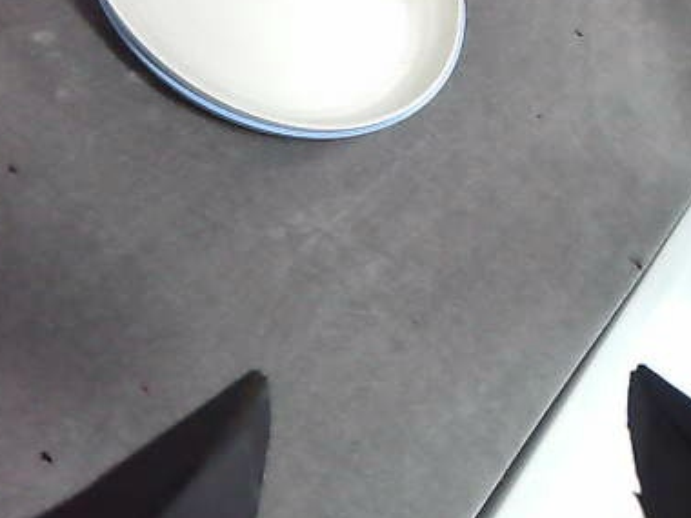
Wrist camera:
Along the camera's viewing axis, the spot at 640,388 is 112 mm out.
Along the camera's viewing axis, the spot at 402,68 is 454 mm out.
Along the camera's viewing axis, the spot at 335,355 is 393 mm out.
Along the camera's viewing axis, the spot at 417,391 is 400 mm out.
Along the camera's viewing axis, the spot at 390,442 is 387 mm out.
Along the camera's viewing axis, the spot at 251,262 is 395 mm out.
